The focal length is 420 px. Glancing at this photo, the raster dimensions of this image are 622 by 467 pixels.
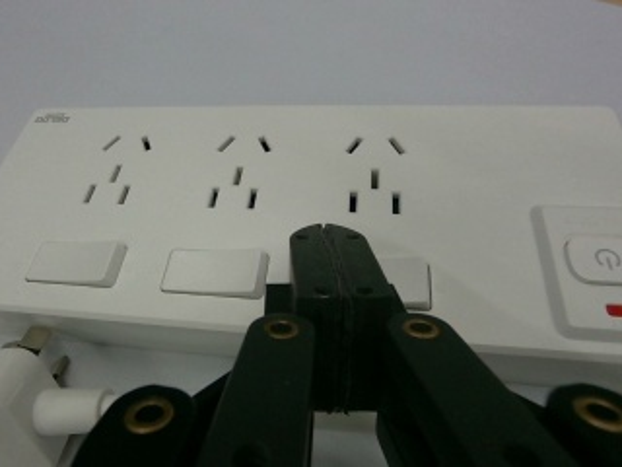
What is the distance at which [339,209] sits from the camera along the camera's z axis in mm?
128

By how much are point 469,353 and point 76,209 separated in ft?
0.412

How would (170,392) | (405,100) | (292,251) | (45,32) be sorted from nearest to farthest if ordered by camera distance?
(170,392)
(292,251)
(405,100)
(45,32)

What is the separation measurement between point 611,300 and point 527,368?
0.026 metres

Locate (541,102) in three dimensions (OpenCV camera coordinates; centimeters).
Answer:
(9.6, -5.5, 18.2)

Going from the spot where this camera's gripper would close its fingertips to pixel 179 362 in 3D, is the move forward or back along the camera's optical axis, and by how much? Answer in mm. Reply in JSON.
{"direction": "forward", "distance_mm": 18}

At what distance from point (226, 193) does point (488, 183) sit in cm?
8.0

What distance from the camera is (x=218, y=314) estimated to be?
11.2cm

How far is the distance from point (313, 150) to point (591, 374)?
9.8 centimetres

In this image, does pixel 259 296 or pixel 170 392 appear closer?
pixel 170 392

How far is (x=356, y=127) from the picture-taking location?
0.478 ft

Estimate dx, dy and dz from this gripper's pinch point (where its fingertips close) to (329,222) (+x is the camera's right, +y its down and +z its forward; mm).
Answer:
(3, -10, 12)

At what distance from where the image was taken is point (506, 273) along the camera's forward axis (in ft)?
0.372

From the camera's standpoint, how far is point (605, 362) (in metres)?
0.102

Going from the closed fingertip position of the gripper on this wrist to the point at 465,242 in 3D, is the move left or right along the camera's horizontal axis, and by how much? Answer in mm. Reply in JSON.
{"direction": "right", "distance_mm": 40}

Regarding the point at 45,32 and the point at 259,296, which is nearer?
the point at 259,296

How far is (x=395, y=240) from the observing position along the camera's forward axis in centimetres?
12.1

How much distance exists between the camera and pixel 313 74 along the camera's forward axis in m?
0.202

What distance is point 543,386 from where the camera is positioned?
9.7 centimetres

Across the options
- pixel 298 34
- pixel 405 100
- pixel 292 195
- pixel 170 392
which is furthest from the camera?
pixel 298 34

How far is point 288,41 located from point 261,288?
155 millimetres

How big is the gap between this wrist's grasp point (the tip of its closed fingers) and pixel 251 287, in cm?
2.0

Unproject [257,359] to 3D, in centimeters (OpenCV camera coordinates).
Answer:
(-0.8, 1.9, 6.4)

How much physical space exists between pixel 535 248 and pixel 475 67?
0.114m

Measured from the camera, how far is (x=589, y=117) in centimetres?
14.0

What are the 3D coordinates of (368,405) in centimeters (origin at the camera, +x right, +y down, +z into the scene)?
(1.1, 3.3, 8.1)

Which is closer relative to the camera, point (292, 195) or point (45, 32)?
point (292, 195)
